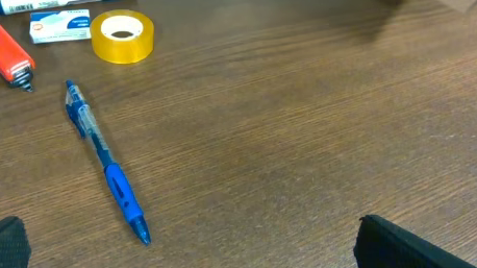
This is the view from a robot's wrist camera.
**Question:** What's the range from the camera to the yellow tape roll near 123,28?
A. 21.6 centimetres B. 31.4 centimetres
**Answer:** B

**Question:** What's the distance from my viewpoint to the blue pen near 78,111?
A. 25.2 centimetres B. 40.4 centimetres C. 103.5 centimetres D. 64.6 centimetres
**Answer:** A

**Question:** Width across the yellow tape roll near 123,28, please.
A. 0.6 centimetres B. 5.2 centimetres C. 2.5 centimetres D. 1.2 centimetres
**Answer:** B

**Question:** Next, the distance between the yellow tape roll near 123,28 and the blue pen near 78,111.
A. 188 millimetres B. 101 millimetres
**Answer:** B

